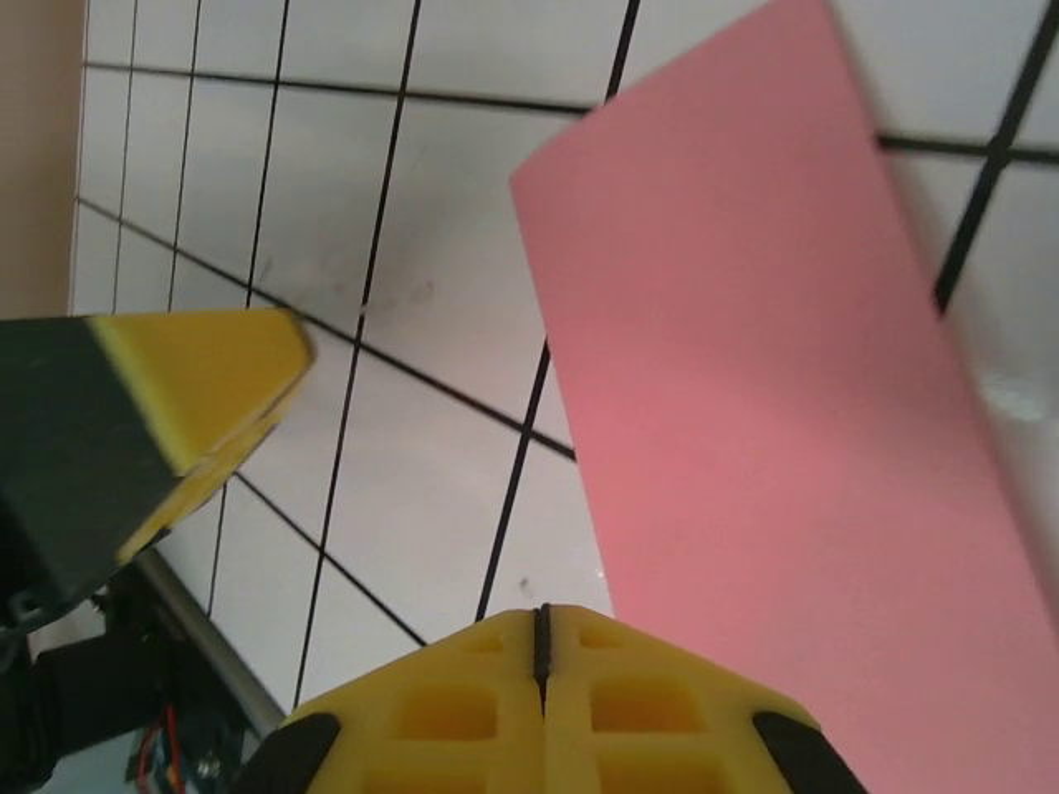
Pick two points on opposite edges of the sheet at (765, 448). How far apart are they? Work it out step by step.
Physical span ≈ 10.4 cm
Edge pixels: (590, 511), (968, 377)
Span in the image = √((968 - 590)² + (511 - 377)²) = 401 px
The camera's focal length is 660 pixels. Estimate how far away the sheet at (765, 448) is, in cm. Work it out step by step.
Depth = focal length × physical span / span in the image = 660 × 10.4 / 401 = 17.1 cm
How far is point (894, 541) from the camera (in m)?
0.146
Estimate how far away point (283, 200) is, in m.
0.311
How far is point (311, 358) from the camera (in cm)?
15.4
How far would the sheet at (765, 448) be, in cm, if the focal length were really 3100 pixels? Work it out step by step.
Depth = focal length × physical span / span in the image = 3100 × 10.4 / 401 = 80.4 cm
